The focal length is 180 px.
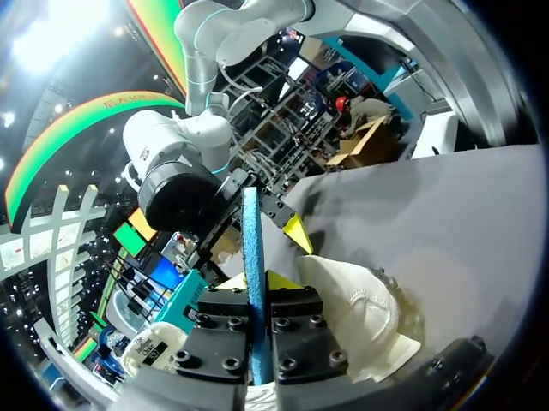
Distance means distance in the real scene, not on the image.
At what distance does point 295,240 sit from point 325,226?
23.1cm

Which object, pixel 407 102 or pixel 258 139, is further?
pixel 258 139

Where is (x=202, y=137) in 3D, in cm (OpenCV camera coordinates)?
(-11.6, -12.1, 29.5)

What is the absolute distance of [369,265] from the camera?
0.634ft

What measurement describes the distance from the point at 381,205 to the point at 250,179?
0.212 meters

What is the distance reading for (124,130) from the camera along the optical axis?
25.1 cm

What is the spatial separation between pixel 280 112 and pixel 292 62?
14.373 feet

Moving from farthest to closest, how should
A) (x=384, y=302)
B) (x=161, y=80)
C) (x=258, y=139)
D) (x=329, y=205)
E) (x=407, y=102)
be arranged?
(x=161, y=80), (x=258, y=139), (x=407, y=102), (x=329, y=205), (x=384, y=302)

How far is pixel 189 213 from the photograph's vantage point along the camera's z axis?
176 millimetres

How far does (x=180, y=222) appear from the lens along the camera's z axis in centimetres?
17.1

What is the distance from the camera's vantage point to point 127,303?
12.388 feet

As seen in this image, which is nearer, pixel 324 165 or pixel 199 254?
pixel 199 254

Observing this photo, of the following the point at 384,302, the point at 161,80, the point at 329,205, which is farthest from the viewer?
the point at 161,80

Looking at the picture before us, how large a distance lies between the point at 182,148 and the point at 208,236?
12.3cm

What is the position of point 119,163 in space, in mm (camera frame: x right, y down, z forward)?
(-4785, -1347, 4303)

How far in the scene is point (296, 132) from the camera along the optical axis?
91.35 inches

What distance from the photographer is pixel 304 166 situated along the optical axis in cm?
242.7

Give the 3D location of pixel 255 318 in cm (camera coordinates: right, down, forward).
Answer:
(-0.6, 5.4, 7.3)

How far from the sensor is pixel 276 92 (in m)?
2.377

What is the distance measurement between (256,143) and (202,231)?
227.7 centimetres

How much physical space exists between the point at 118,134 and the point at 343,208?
5.733 meters

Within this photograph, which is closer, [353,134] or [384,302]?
[384,302]

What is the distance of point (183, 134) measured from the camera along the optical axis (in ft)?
0.899
